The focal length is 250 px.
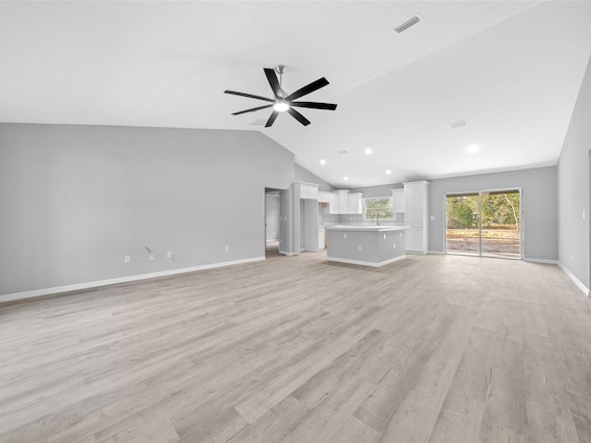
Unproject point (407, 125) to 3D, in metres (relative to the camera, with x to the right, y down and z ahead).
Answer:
(2.50, -2.14, 5.52)

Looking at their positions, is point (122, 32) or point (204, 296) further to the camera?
point (204, 296)

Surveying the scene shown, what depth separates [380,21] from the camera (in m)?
2.63

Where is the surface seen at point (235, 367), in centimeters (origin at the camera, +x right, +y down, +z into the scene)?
(-45, 111, 186)

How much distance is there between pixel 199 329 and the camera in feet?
8.31

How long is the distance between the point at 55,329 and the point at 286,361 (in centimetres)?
261

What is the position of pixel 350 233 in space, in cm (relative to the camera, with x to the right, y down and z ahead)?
(138, 31, 623)

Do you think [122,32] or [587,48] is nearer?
[122,32]

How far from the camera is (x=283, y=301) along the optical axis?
11.1 ft

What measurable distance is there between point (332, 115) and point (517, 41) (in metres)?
3.14

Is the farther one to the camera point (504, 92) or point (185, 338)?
point (504, 92)

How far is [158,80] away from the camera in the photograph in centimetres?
328

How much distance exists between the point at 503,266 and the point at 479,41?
493 centimetres

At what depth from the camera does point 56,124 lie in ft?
13.1

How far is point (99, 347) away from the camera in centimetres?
221

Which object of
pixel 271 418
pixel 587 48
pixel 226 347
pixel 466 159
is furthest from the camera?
pixel 466 159

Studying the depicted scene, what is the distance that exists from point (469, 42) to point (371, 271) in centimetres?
396

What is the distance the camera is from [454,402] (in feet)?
4.85

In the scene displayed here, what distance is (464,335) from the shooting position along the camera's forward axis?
7.72 ft

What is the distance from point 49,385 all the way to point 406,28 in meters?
4.56

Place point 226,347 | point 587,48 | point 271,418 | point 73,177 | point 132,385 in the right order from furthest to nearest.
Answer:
point 73,177, point 587,48, point 226,347, point 132,385, point 271,418

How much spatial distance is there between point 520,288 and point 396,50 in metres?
4.06

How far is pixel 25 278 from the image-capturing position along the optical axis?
12.2ft
